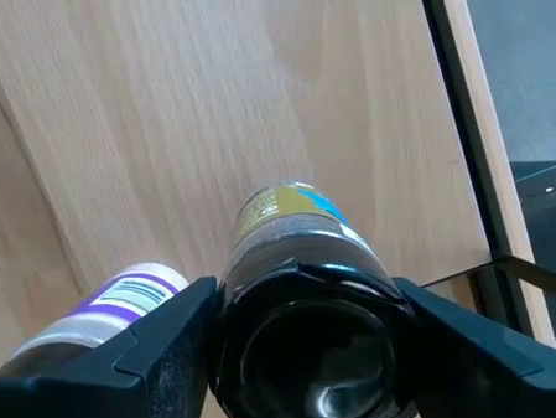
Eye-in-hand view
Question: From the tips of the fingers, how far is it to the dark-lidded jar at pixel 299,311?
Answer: 0.029 metres

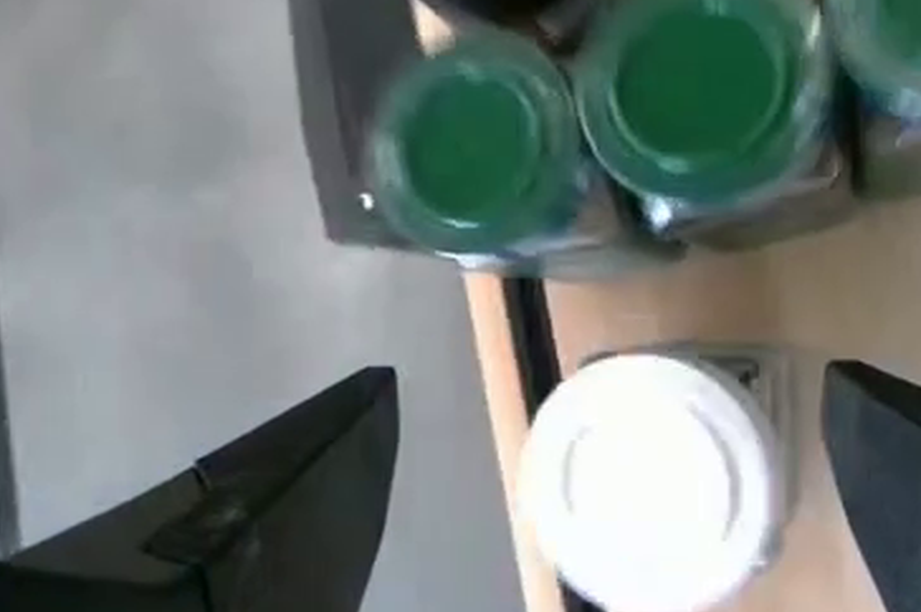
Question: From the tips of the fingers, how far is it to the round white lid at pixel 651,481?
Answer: 0.037 metres

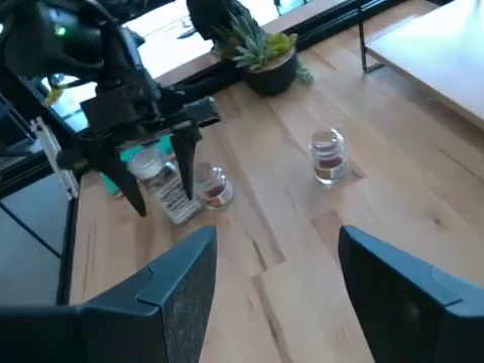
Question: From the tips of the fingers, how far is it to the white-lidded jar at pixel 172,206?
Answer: 0.329 metres

